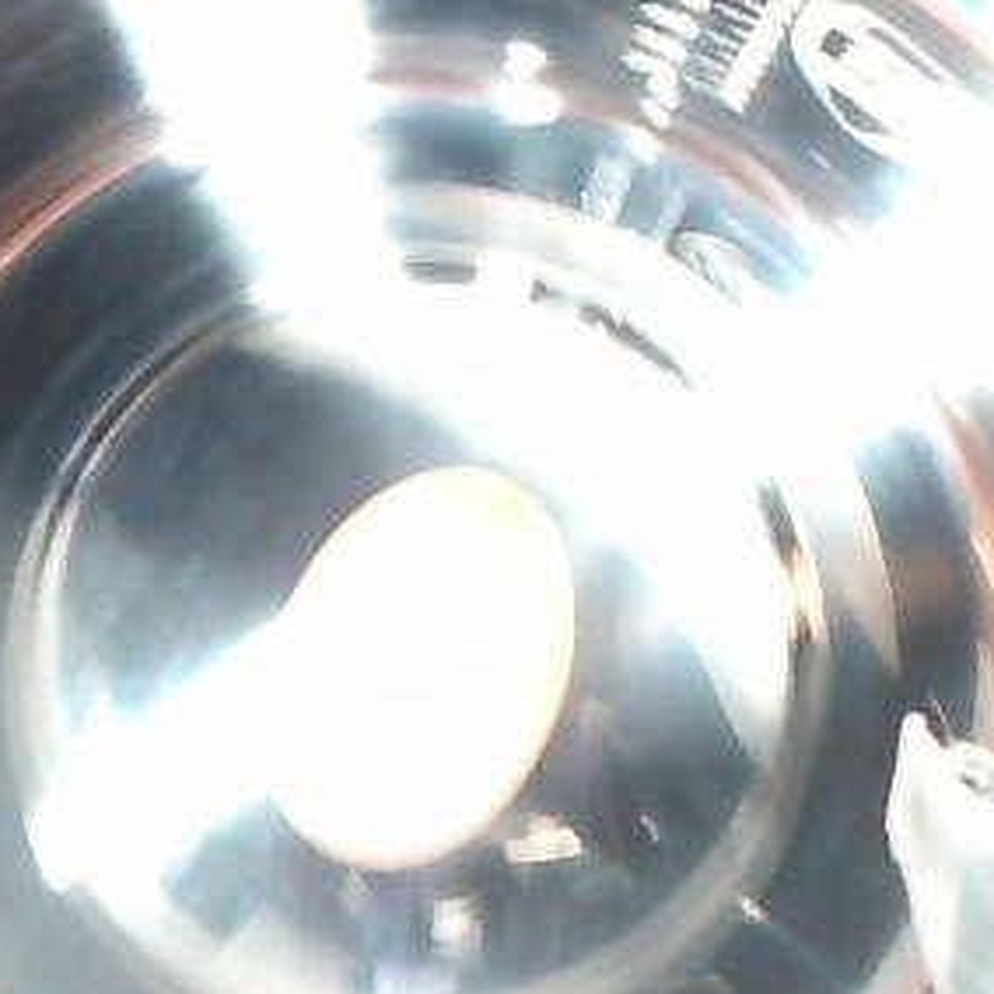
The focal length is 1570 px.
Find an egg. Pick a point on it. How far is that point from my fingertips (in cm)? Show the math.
Where the fingertips would meet: at (404, 775), depth ≈ 13.4 cm
Egg: at (432, 663), depth ≈ 28.0 cm
Forward = object depth − fingertip depth = 28.0 − 13.4 = 14.6 cm
Right of the fingertips ≈ 0.5 cm
Down from the fingertips ≈ 0.8 cm
Distance = √(forward² + right² + down²) = √(14.6² + 0.5² + 0.8²) = 14.6 cm
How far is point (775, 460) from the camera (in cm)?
26.5
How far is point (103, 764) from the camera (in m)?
0.275
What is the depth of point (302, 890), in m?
0.272
